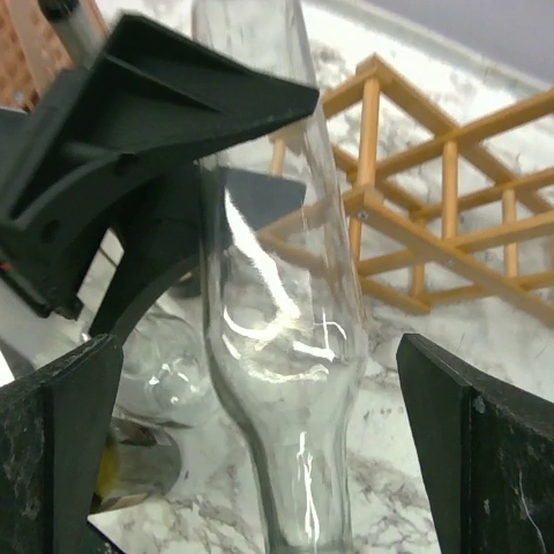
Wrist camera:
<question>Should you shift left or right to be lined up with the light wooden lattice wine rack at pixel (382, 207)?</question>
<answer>right</answer>
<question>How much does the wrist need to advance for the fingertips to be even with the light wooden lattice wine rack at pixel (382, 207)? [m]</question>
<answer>0.179</answer>
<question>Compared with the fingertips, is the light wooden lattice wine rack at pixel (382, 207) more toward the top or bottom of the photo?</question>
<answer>top</answer>
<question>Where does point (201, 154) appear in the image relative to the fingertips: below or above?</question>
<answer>above</answer>
